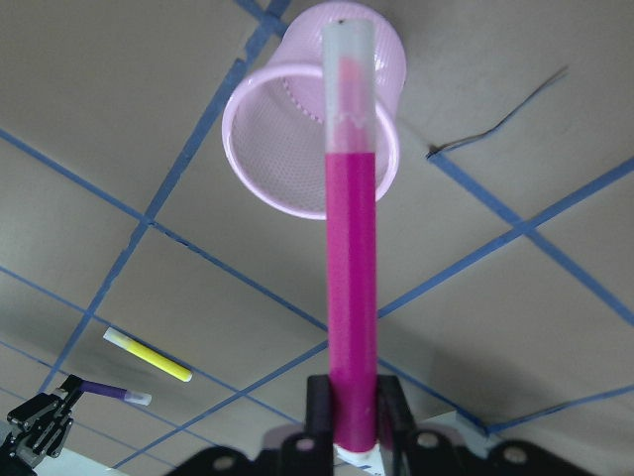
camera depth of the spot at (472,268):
16 inches.
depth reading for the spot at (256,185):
10 inches.
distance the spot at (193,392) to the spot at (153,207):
15 inches.
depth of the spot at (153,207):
17 inches.
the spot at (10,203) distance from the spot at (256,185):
14 inches.
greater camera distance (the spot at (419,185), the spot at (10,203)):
The spot at (10,203).
